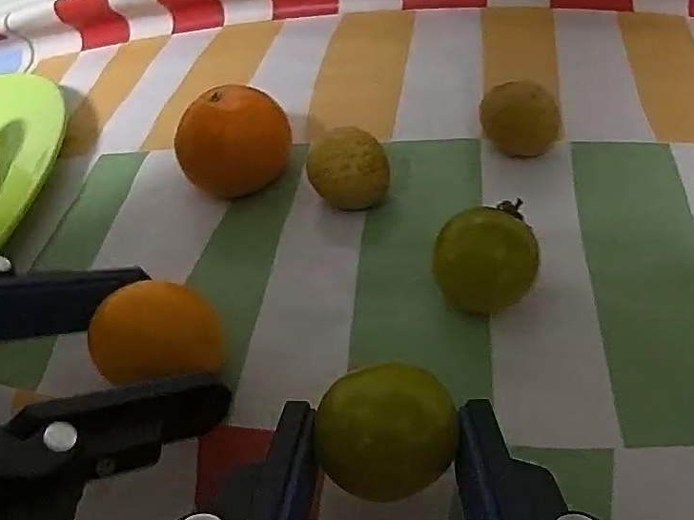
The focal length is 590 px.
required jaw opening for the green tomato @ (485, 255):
2.9 cm
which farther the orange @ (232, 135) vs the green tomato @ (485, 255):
The orange
